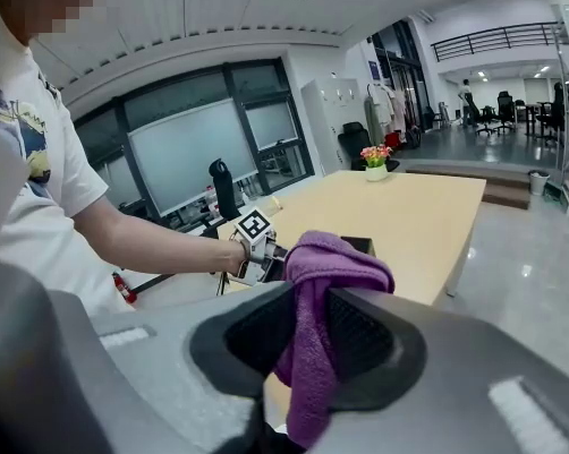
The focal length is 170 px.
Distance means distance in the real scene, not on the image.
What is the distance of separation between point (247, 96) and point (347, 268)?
2840 millimetres

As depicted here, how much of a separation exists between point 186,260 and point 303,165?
283.7 cm

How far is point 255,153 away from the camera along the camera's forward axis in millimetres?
2414

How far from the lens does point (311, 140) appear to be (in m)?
2.47

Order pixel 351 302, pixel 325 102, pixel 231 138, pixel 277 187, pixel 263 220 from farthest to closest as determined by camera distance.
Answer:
pixel 277 187 > pixel 231 138 > pixel 325 102 > pixel 263 220 > pixel 351 302

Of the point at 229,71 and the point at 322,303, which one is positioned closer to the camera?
the point at 322,303

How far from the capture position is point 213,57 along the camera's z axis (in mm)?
1581

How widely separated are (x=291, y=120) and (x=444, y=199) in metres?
2.66

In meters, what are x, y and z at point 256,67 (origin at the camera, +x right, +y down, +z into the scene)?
(-0.530, -2.431, 2.027)

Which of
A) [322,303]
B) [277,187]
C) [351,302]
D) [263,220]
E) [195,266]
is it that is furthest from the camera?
[277,187]

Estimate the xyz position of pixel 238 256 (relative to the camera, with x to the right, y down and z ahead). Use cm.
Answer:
(-9.7, 6.2, 36.6)

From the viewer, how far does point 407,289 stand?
0.29 meters

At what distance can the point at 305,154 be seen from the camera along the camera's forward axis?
8.987ft

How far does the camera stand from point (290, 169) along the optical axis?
2.80m

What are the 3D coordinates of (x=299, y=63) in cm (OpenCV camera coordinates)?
(14.2, -244.4, 192.8)

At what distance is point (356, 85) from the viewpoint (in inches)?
76.50

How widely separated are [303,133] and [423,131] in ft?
13.93

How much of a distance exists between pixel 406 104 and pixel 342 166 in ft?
11.50

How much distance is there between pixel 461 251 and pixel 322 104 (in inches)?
90.16

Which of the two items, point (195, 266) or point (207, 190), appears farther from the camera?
point (207, 190)

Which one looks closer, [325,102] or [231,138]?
[325,102]

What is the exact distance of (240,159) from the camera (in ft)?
7.81

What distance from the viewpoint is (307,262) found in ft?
0.33
